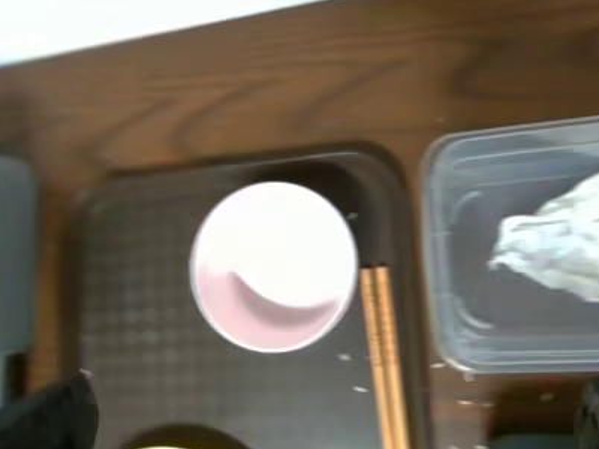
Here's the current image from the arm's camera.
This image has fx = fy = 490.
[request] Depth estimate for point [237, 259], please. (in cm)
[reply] 37.9 cm.
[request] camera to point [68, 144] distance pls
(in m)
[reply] 0.464 m.
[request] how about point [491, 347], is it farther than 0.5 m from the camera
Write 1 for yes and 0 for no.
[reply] 0
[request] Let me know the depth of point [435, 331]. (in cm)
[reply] 35.0 cm.
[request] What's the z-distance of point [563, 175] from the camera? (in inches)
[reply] 13.2 in.
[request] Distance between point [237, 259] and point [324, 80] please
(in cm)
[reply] 16.5 cm.
